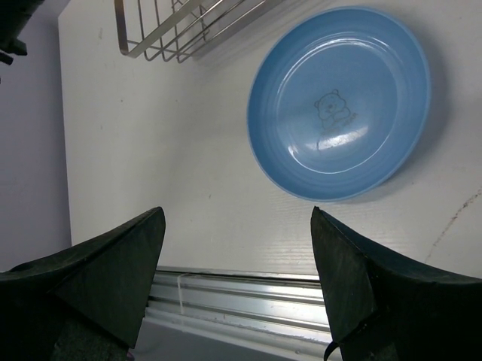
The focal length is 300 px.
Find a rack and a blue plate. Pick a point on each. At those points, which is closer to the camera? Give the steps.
Rack: at (196, 25), depth ≈ 46.6 cm
Blue plate: at (339, 104), depth ≈ 32.2 cm
Comparison: 32.2 < 46.6
Answer: blue plate
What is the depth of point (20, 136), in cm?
77.5
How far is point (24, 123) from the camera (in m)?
0.785
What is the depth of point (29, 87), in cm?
80.7
